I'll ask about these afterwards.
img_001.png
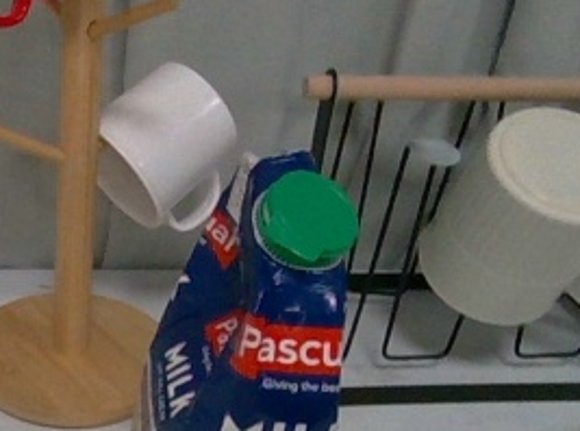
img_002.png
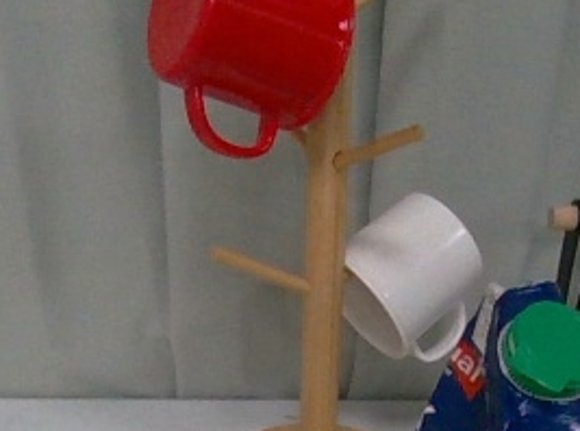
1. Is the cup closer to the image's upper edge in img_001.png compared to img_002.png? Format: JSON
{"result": "yes"}
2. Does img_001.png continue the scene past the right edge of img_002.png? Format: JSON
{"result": "yes"}
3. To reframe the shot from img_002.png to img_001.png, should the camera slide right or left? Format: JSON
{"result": "right"}
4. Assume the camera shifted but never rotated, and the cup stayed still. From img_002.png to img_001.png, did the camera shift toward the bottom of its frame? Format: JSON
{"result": "yes"}
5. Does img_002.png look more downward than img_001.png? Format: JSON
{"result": "no"}
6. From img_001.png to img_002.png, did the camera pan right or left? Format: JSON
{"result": "left"}
